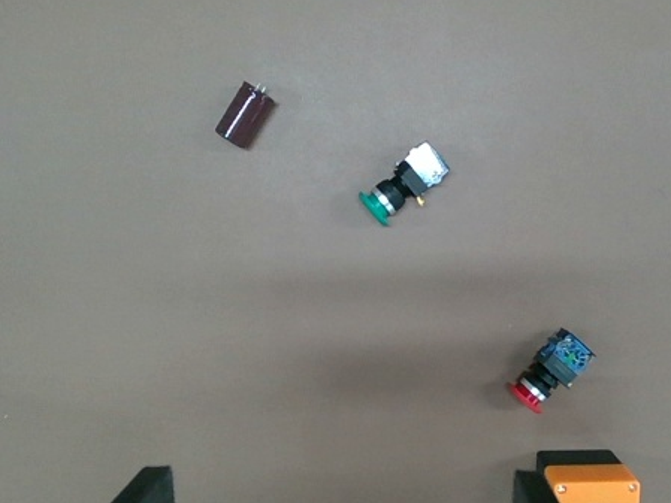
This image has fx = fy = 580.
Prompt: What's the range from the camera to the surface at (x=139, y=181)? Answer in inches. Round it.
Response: I'd say 22 inches.

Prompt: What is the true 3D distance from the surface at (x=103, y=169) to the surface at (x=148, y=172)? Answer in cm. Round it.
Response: Just about 4 centimetres.

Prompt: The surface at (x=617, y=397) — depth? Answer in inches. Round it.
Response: The surface at (x=617, y=397) sits about 21 inches away.

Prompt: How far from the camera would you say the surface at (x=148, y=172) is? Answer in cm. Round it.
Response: 55 centimetres.

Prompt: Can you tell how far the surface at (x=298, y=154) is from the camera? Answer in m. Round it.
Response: I'd estimate 0.53 metres.

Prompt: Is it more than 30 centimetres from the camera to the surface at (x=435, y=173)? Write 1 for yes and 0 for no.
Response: 1

